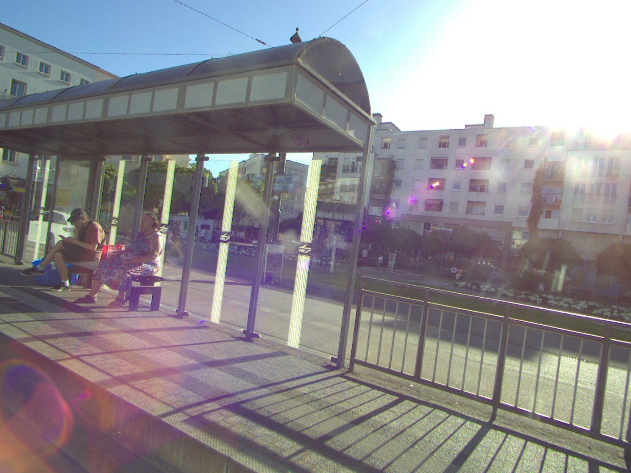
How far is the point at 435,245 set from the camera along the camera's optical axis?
32.5m

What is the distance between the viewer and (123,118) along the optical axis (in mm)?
4204

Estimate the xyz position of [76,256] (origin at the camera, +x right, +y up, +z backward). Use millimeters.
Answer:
(-3575, -292, -6028)

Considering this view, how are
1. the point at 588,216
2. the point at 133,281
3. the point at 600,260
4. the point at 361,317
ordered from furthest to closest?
the point at 588,216 → the point at 600,260 → the point at 361,317 → the point at 133,281

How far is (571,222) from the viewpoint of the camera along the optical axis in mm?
42892

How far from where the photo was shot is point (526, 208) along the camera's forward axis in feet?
152

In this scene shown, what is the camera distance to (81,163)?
284 inches

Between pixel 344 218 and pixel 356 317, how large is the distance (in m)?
26.6

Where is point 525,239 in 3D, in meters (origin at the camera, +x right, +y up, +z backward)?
(25.71, -0.41, -46.39)

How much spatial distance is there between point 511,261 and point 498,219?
9562 millimetres

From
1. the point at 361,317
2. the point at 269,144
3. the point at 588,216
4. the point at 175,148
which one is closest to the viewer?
the point at 269,144

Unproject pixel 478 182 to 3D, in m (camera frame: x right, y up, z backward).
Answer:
(21.92, 6.95, -51.26)

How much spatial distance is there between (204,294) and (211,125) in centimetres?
504

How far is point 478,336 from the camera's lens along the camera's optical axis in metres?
8.40

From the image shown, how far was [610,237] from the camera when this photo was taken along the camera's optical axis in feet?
137

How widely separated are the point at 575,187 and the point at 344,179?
30.5 metres

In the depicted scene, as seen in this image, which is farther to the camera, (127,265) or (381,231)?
(381,231)

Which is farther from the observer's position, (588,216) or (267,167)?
(588,216)

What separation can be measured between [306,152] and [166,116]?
149 cm

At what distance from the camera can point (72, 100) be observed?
4.83 m

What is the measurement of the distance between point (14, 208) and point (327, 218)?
2623 cm

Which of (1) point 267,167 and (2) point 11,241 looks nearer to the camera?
(1) point 267,167

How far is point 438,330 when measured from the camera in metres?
8.29
